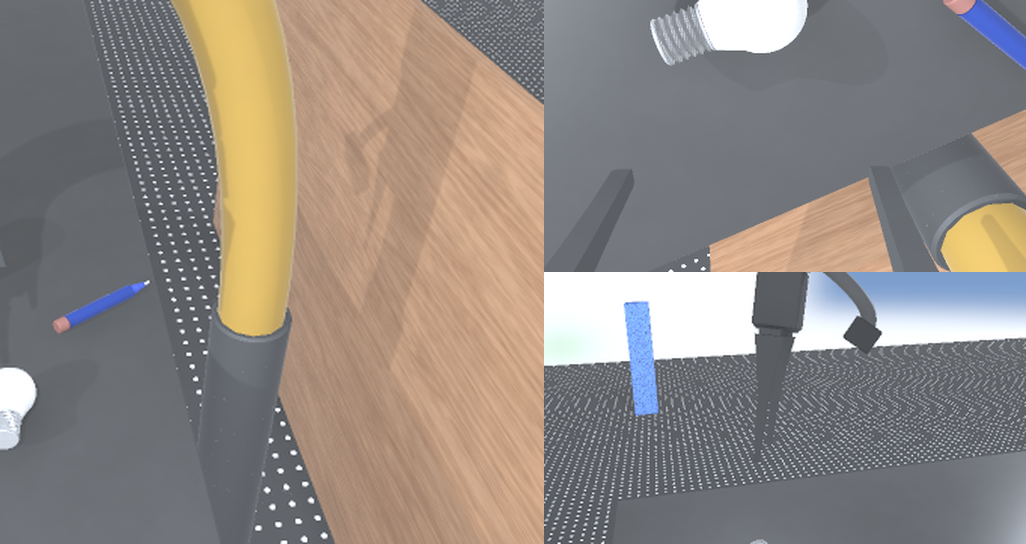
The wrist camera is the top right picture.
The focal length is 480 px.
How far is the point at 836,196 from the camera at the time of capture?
844mm

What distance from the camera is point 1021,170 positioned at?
0.73 metres

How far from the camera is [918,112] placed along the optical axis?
0.33 metres

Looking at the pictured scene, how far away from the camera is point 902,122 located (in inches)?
13.14

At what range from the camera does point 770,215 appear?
362mm

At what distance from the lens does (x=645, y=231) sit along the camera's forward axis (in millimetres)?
350

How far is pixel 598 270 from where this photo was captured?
0.36 metres

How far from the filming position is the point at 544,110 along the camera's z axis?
0.930ft

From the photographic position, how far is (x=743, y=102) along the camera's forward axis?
0.996 feet
